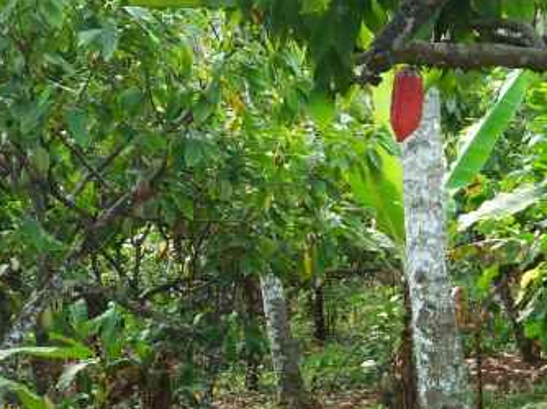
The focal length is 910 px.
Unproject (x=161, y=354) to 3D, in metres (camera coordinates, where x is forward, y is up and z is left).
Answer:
(7.73, -1.30, 0.97)

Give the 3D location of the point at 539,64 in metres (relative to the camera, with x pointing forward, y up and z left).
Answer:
(1.70, 0.25, -0.49)

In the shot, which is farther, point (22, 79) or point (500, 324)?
point (500, 324)

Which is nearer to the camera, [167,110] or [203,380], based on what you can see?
[167,110]

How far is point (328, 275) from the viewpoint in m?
9.34

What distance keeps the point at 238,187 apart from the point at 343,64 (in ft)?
13.6

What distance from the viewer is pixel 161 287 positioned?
702cm

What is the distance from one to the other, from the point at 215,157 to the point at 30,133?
965mm

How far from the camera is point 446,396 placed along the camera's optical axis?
490cm

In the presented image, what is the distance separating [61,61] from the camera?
4.74 metres

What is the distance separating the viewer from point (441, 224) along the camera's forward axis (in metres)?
5.08

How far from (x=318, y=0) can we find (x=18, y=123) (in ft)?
10.8

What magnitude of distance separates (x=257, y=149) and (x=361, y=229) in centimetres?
159

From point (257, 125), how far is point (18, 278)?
1.90m

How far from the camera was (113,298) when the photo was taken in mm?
6171

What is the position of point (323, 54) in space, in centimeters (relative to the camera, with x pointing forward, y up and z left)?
(159, 25, -9)

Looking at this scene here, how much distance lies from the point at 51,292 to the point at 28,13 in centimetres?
161

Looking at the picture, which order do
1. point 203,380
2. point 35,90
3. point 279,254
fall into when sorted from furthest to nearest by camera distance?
point 203,380, point 279,254, point 35,90

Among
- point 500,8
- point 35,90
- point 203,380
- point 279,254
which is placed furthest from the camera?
point 203,380

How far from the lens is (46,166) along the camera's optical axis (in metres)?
4.92

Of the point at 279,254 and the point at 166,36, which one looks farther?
the point at 279,254

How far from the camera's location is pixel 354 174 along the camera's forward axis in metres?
5.96

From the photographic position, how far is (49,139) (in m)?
5.31
